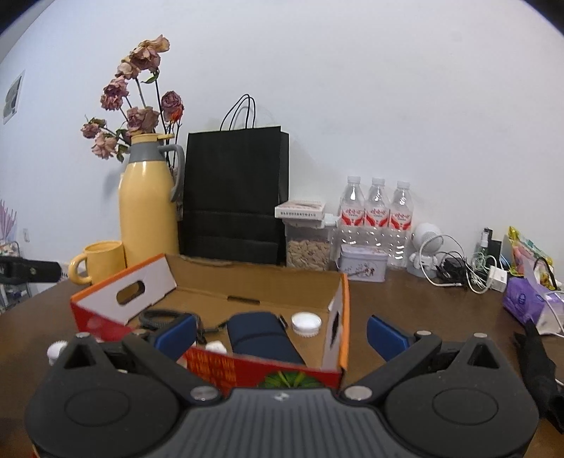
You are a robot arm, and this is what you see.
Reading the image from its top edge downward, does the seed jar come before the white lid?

Yes

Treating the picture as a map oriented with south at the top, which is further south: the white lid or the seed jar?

The seed jar

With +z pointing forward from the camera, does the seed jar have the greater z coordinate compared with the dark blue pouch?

Yes

